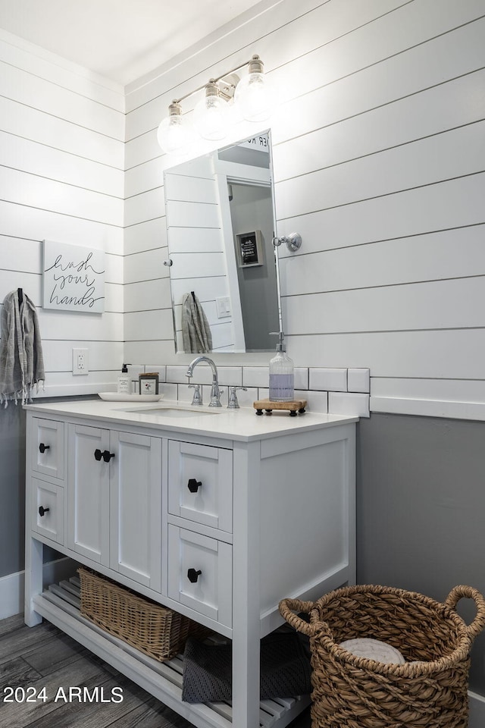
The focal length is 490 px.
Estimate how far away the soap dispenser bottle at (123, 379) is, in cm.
223.2
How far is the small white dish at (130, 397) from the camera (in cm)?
213.9
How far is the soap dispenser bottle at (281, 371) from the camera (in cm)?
167.9
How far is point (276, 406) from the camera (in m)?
1.61
